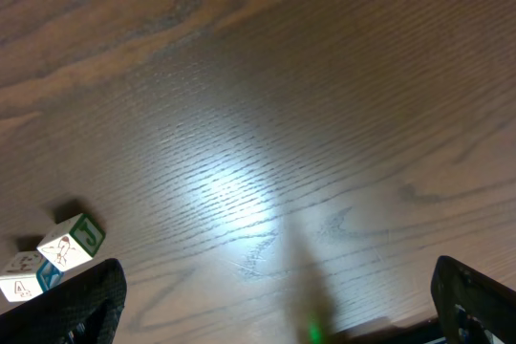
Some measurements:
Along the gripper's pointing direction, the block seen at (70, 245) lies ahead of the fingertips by 121 mm.
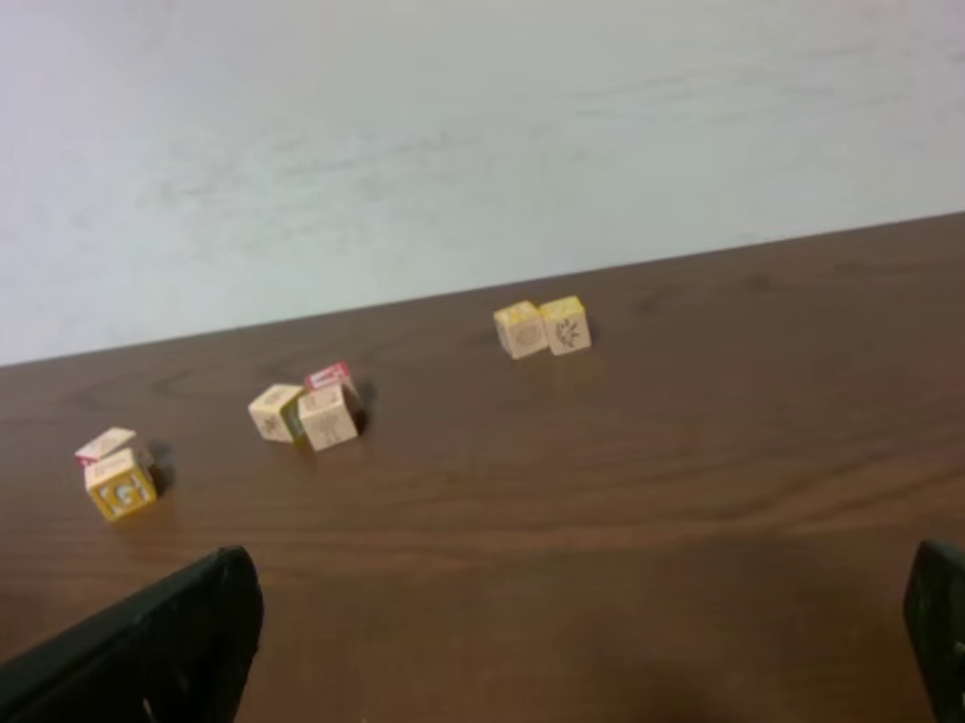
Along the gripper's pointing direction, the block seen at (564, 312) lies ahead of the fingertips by 388 mm.
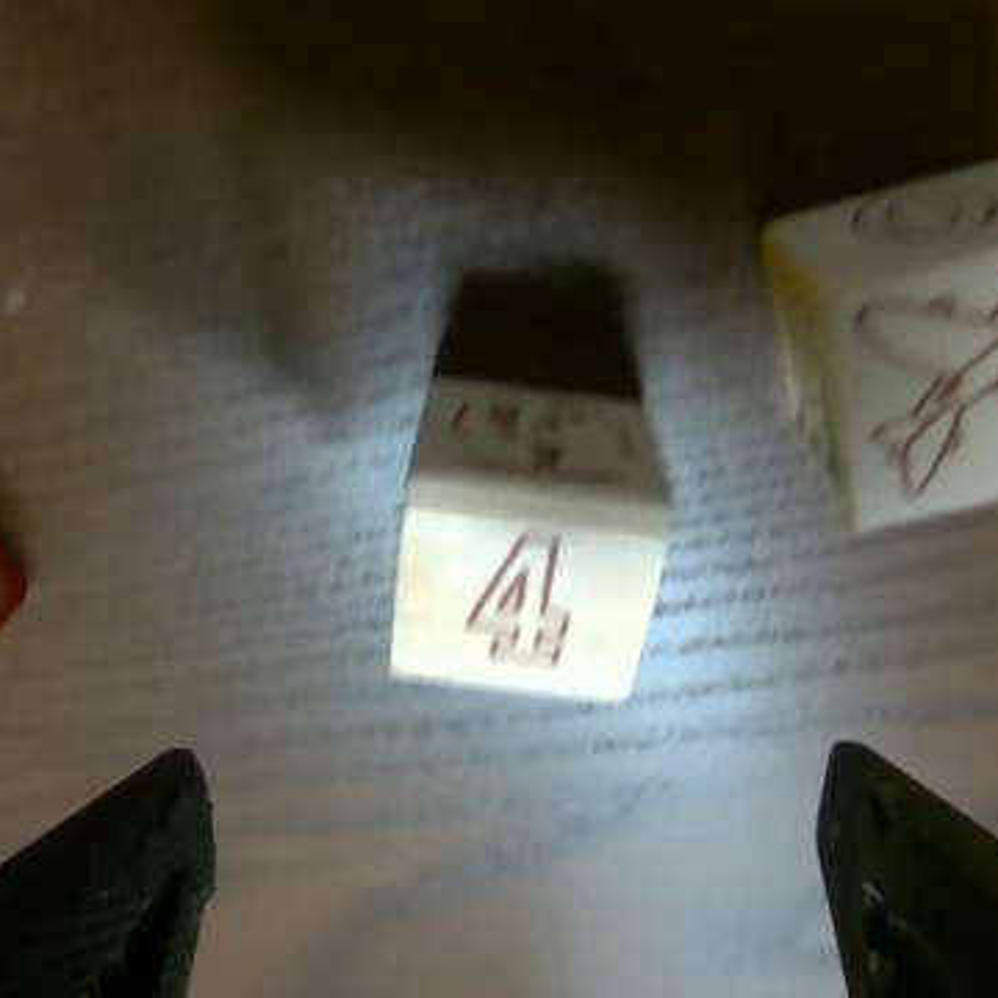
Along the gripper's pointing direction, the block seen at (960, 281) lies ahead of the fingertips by 16 mm.
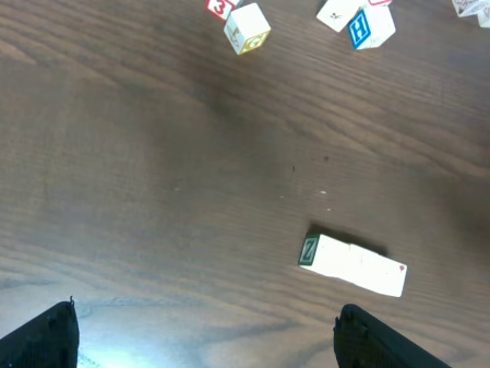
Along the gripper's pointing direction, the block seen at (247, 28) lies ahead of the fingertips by 293 mm.
